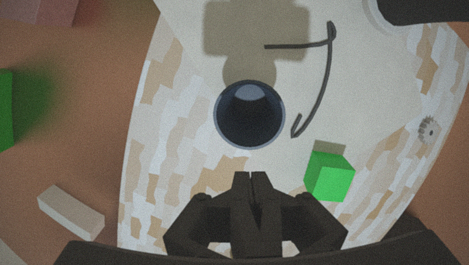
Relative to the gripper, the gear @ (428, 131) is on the right.
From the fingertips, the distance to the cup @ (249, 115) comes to 7.1 inches.
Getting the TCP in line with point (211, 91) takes 1.5 inches left and 0.9 inches up.
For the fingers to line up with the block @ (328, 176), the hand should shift 4.5 inches right.
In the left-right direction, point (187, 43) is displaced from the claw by 2.7 inches left.
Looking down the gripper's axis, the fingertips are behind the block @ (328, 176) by 4.8 inches.
